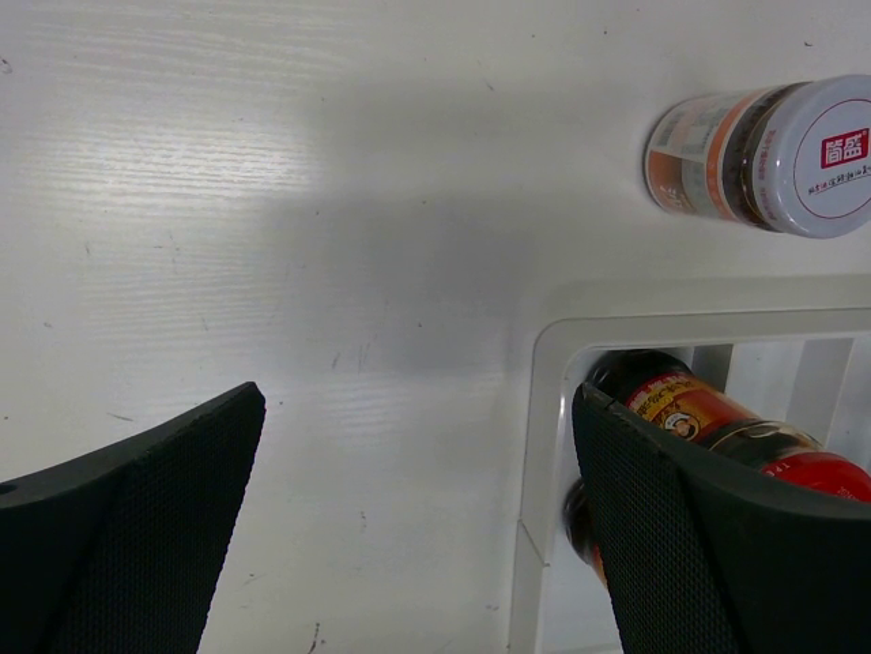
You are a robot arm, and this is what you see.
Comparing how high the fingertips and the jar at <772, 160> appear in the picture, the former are lower.
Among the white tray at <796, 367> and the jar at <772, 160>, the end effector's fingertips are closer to the jar.
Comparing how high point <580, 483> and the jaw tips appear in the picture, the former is lower.
